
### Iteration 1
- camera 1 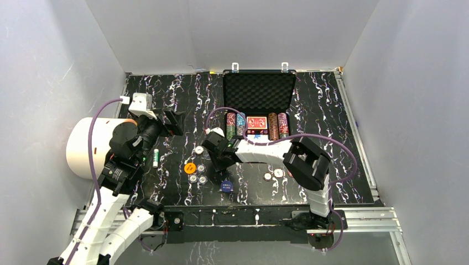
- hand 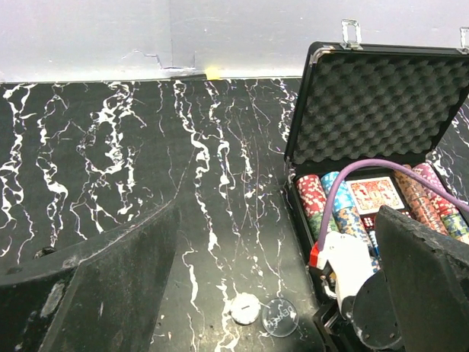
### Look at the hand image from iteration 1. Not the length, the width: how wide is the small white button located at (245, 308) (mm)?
approx. 39 mm


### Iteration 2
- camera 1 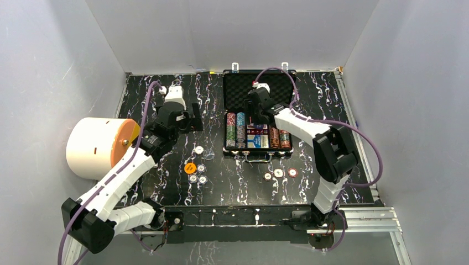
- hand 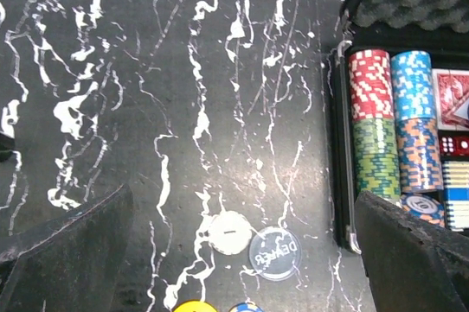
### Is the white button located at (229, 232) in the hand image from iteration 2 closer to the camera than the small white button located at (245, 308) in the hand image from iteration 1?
yes

